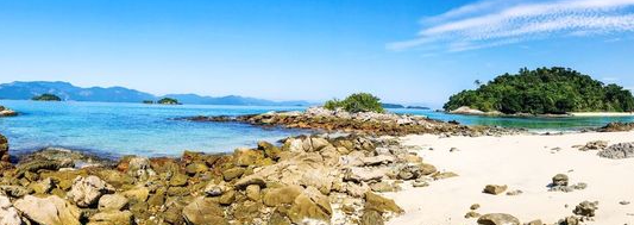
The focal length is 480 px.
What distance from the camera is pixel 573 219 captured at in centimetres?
1051

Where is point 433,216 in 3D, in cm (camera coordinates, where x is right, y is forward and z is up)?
(309, 1247, -273)

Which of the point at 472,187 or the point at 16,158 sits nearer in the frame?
the point at 472,187

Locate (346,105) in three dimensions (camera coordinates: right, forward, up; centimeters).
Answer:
(476, 7548, 110)

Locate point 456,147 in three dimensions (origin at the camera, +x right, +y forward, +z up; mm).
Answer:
(7457, 25295, -1848)

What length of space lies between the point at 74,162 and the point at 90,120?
4313 cm

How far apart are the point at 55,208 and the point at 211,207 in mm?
3492

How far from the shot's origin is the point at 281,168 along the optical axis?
1648 cm

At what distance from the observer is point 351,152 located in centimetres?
2269

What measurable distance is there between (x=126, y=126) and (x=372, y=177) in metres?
40.0

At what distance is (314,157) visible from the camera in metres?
19.2

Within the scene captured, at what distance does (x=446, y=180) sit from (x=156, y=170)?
10.4m

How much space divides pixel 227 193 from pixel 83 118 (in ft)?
198

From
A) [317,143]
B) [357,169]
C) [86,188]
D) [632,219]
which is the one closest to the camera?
[632,219]

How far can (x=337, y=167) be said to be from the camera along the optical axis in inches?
723

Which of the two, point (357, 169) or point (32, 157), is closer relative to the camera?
point (357, 169)

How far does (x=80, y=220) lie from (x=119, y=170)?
712cm

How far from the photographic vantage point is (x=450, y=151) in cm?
2361

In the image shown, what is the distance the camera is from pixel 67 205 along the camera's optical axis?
11547 millimetres

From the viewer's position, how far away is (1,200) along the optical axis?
10945mm

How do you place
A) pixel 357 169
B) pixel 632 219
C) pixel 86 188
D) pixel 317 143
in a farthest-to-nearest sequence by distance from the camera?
1. pixel 317 143
2. pixel 357 169
3. pixel 86 188
4. pixel 632 219

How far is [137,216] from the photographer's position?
40.2 ft

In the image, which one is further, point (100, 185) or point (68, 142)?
point (68, 142)
